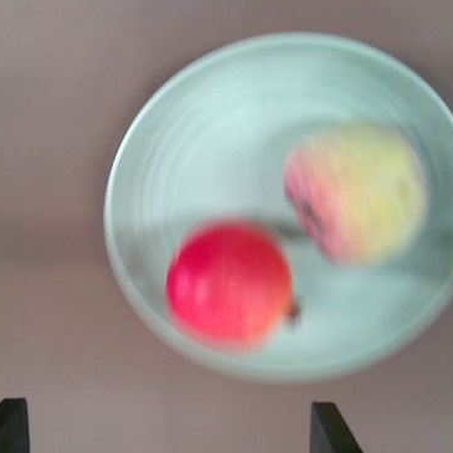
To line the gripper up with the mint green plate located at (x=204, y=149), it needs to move 11 millimeters right.
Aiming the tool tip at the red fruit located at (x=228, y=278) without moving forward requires 25 millimeters right and 25 millimeters up.
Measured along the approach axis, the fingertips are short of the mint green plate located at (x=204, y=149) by 154 millimeters.
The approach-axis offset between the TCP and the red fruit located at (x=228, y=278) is 106 millimeters.
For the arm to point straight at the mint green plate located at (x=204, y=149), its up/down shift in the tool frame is 99 millimeters up.
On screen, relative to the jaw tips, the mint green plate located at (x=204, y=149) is higher.
